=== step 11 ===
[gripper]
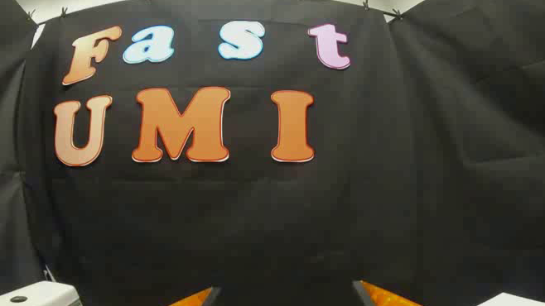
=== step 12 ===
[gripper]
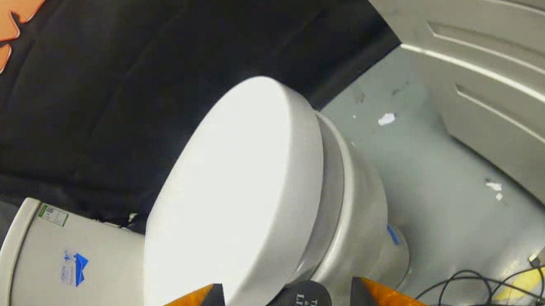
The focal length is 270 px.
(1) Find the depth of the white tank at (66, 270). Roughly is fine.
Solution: 361 millimetres
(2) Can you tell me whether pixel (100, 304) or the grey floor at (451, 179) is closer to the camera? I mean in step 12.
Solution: Pixel (100, 304)
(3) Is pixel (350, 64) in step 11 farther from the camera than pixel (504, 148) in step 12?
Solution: Yes
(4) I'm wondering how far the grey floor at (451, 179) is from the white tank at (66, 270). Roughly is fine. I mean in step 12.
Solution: 843 millimetres
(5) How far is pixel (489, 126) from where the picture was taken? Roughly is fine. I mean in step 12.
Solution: 311 millimetres
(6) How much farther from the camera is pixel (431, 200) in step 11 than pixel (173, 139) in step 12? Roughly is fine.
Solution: 153 millimetres
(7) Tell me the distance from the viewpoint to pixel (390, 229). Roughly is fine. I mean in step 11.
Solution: 1107 millimetres
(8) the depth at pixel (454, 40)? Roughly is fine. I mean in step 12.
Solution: 232 millimetres
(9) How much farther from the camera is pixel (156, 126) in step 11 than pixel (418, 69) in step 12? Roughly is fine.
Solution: 642 millimetres
